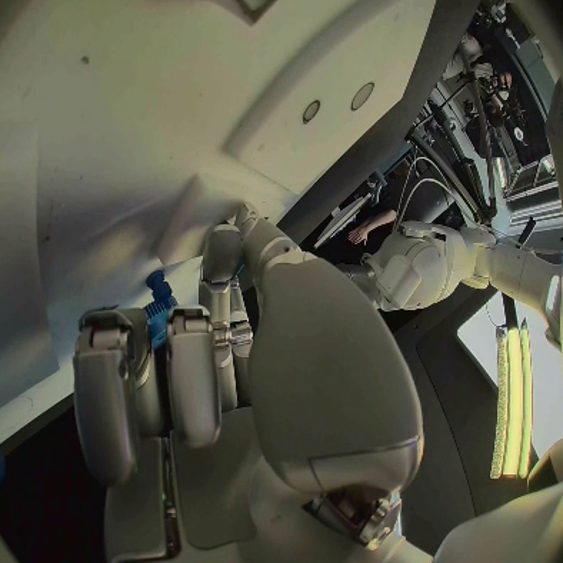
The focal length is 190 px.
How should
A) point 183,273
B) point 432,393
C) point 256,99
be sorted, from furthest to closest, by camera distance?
point 432,393 > point 183,273 > point 256,99

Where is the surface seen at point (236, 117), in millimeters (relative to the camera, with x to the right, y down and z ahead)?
(-18, -57, 71)

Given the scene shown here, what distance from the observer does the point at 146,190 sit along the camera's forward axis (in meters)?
0.06

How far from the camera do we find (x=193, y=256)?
12.4cm

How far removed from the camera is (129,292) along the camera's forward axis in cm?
10.2

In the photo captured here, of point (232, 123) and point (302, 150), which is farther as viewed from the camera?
point (302, 150)

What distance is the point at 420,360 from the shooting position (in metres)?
1.96

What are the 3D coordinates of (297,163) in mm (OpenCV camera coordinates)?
(12, -68, 129)

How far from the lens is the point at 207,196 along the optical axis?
8.9cm

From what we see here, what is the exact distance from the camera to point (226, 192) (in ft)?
0.33

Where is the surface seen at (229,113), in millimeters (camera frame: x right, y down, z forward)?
(-20, -56, 67)

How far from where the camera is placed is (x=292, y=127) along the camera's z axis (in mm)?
89

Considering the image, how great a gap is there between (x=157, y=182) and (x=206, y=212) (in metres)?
0.03

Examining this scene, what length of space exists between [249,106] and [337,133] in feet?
0.30

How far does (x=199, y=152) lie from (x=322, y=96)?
0.214ft

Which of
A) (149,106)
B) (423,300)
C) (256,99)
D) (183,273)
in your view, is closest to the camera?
(149,106)

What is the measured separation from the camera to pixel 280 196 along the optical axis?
0.17m

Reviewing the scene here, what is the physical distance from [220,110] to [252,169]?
48 mm

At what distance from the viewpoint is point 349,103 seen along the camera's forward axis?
0.335 ft

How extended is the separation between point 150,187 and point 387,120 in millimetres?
293

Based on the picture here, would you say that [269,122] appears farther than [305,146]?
No

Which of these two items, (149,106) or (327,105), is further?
(327,105)
